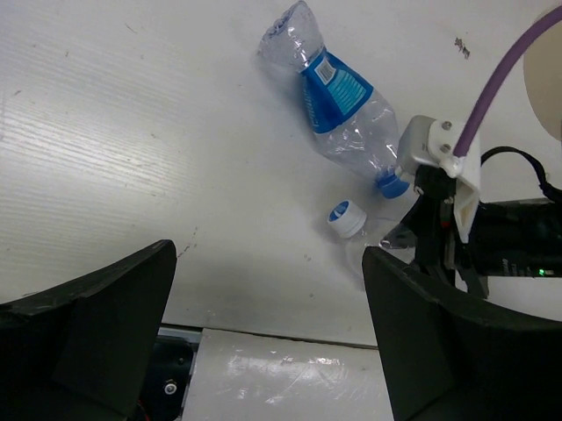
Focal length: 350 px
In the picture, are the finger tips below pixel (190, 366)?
no
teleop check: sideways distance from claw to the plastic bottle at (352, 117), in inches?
2.8 in to the right
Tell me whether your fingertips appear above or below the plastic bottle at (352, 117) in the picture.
below
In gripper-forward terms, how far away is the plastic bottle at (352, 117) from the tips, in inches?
7.4 in
